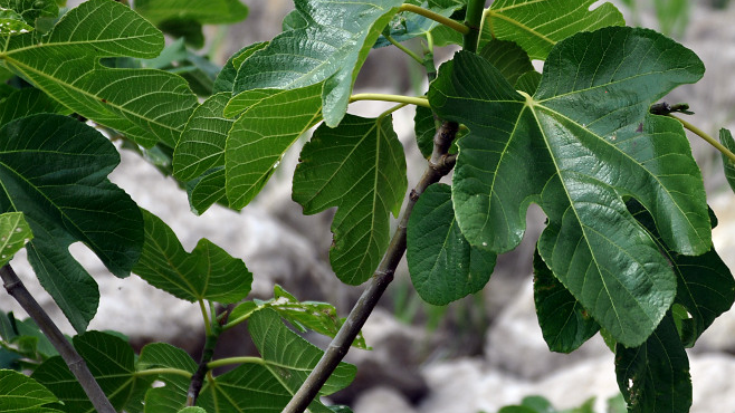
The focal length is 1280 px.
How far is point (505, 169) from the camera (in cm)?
77.2
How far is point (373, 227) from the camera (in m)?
0.90
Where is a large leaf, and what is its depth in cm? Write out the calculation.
Pixel: (583, 167)
Endpoints: (471, 54), (664, 313)
Apparent span = sqrt((664 - 471)^2 + (313 - 54)^2) = 323 px
Real span: about 19.5 cm
Depth = focal length * real span / apparent span = 1280 * 19.5 / 323 = 77.3 cm
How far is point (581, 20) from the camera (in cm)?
90.3
